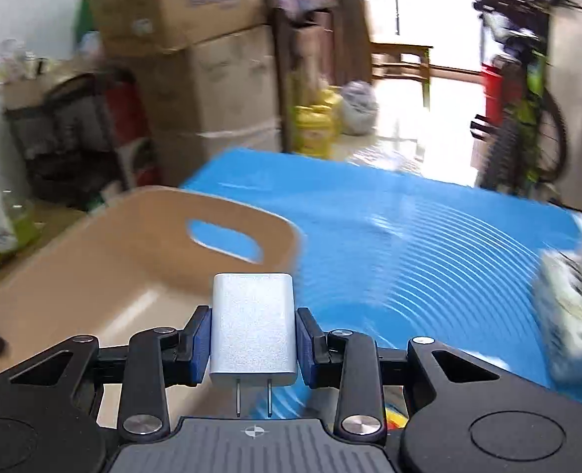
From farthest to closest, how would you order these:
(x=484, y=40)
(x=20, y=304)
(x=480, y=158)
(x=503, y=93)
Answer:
(x=484, y=40), (x=480, y=158), (x=503, y=93), (x=20, y=304)

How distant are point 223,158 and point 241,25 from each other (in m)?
0.623

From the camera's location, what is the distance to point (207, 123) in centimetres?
102.6

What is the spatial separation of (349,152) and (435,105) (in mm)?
999

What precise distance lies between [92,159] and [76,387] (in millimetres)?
1250

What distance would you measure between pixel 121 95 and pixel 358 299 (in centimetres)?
102.6

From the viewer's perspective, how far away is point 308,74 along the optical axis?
62.42 inches

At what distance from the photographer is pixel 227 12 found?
945 mm

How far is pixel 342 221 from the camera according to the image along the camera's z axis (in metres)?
0.498

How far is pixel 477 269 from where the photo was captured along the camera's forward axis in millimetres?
406

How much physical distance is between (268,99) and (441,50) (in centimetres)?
227.8

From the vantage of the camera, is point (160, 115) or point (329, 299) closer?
point (329, 299)

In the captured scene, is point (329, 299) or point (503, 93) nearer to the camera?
point (329, 299)

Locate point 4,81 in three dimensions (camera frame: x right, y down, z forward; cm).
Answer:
(-87.0, -48.4, 81.6)

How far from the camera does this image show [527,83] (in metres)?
0.782

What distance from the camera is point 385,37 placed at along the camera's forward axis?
6.168ft

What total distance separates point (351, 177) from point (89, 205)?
88.2 centimetres

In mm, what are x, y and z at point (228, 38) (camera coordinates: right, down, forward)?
(-173, -589, 979)

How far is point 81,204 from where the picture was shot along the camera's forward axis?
1.051 m

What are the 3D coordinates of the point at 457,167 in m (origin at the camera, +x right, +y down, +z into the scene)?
(0.769, -0.309, 1.562)

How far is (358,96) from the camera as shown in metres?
1.796

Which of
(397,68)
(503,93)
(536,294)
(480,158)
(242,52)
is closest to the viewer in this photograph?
(536,294)

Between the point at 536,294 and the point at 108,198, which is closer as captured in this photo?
the point at 536,294
